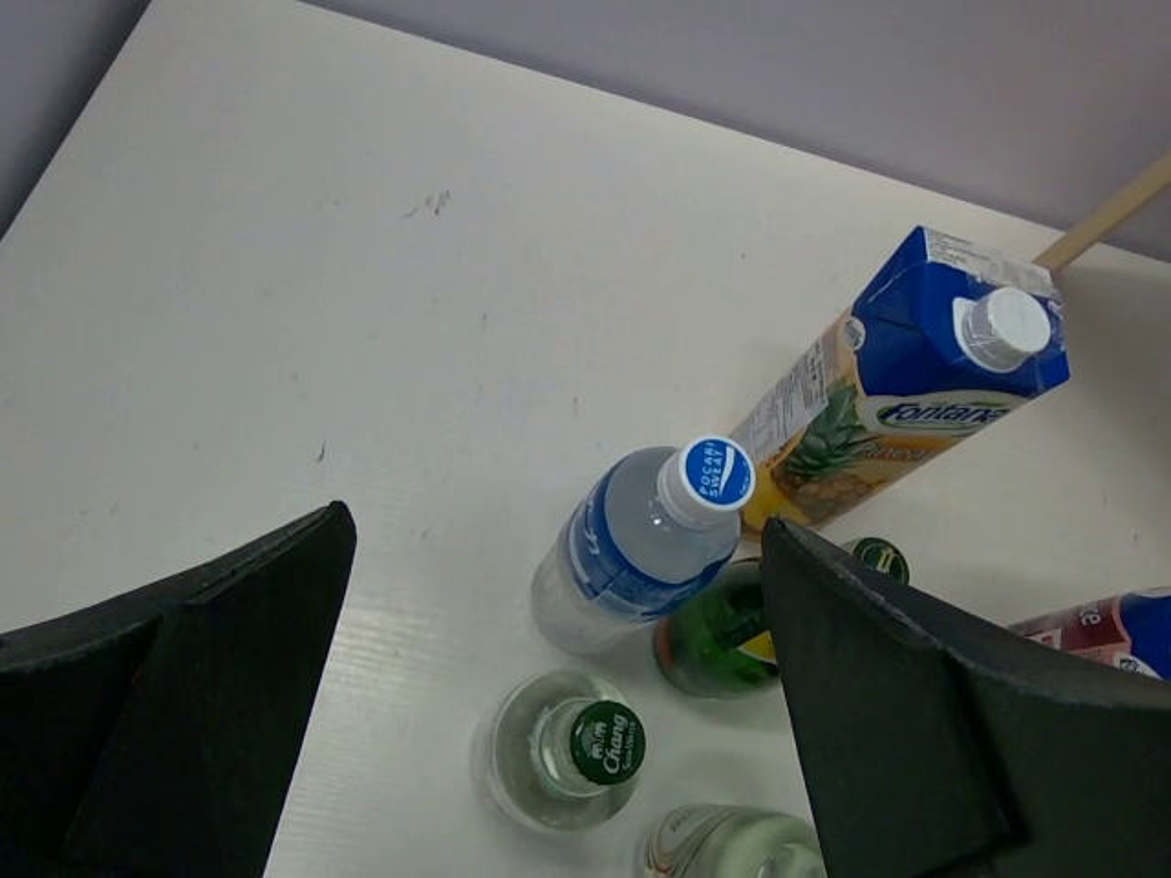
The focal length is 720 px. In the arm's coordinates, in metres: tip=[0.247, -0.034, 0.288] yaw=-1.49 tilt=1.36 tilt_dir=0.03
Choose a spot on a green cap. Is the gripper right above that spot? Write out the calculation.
Green cap: at (608, 741)
Spot straight below the gripper: (439, 700)
Error right in the picture ≈ 0.046 m
Error up in the picture ≈ -0.031 m
Picture right, in the arm's axes = (cos(yaw), sin(yaw)) = (cos(-1.49), sin(-1.49)) = (0.081, -0.997)
Picture up, in the arm's axes = (-sin(yaw), cos(yaw)) = (0.997, 0.081)
Move = error right * picture right + error up * picture up = 0.046 * (0.081, -0.997) + (-0.031) * (0.997, 0.081) = (-0.027, -0.048) m
Target = tip + move = (0.247, -0.034) + (-0.027, -0.048) = (0.220, -0.082) m
Distance to move = sqrt((-0.027)^2 + (-0.048)^2) = 0.055 m
Lined up (within 0.02 m)? 0.055 >= 0.02, so no
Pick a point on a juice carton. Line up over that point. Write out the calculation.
Juice carton: at (948, 342)
Spot straight below the gripper: (439, 700)
Error right in the picture ≈ 0.167 m
Error up in the picture ≈ 0.115 m
Picture right, in the arm's axes = (cos(yaw), sin(yaw)) = (cos(-1.49), sin(-1.49)) = (0.081, -0.997)
Picture up, in the arm's axes = (-sin(yaw), cos(yaw)) = (0.997, 0.081)
Move = error right * picture right + error up * picture up = 0.167 * (0.081, -0.997) + 0.115 * (0.997, 0.081) = (0.128, -0.157) m
Target = tip + move = (0.247, -0.034) + (0.128, -0.157) = (0.375, -0.191) m
Distance to move = sqrt(0.128^2 + (-0.157)^2) = 0.203 m
Already lined up (within 0.02 m)? 0.203 >= 0.02, so no
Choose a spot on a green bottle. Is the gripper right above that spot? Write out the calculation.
Green bottle: at (714, 644)
Spot straight below the gripper: (439, 700)
Error right in the picture ≈ 0.124 m
Error up in the picture ≈ 0.022 m
Picture right, in the arm's axes = (cos(yaw), sin(yaw)) = (cos(-1.49), sin(-1.49)) = (0.081, -0.997)
Picture up, in the arm's axes = (-sin(yaw), cos(yaw)) = (0.997, 0.081)
Move = error right * picture right + error up * picture up = 0.124 * (0.081, -0.997) + 0.022 * (0.997, 0.081) = (0.032, -0.122) m
Target = tip + move = (0.247, -0.034) + (0.032, -0.122) = (0.279, -0.156) m
Distance to move = sqrt(0.032^2 + (-0.122)^2) = 0.126 m
Lined up (within 0.02 m)? 0.126 >= 0.02, so no
